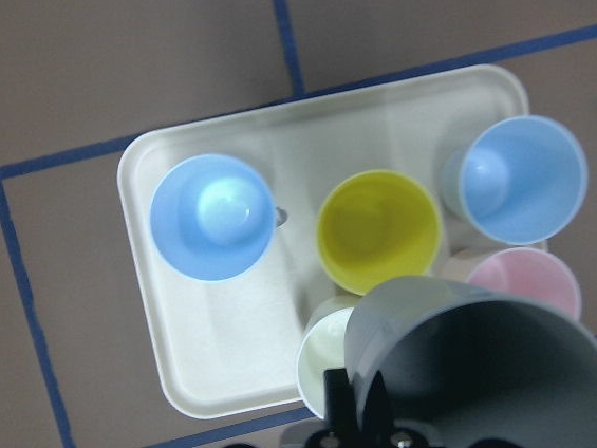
### how far away is point (x=41, y=31) from the camera in this shot
around 36.6cm

### how far away is point (x=421, y=67) from the camera in this shot
around 36.6cm

### how far away is point (x=563, y=404) from the camera in this shot
around 16.2cm

### how far away is point (x=192, y=359) from the camera in this shot
around 38.2cm

### how far away is point (x=595, y=431) from the camera in this shot
around 15.0cm

